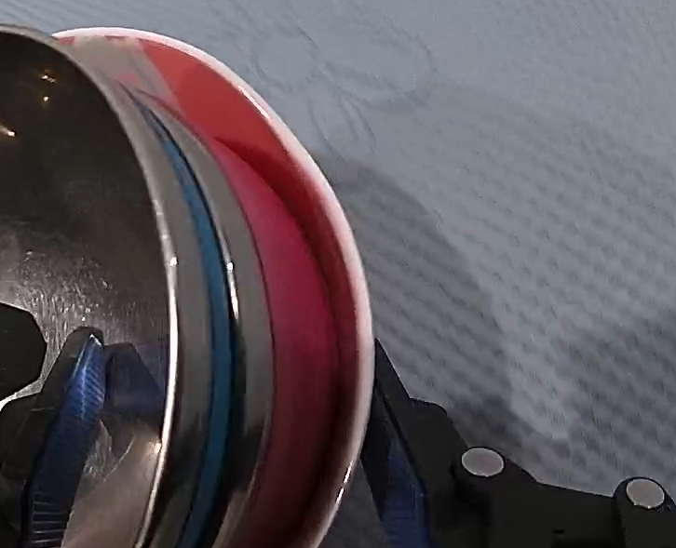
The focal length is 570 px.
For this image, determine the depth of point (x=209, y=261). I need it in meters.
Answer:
0.092
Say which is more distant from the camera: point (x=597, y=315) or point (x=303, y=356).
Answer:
point (x=597, y=315)
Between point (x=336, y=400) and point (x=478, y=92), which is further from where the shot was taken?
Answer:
point (x=478, y=92)
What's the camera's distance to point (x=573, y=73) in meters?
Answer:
0.172
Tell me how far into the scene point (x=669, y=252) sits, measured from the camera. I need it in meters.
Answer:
0.154
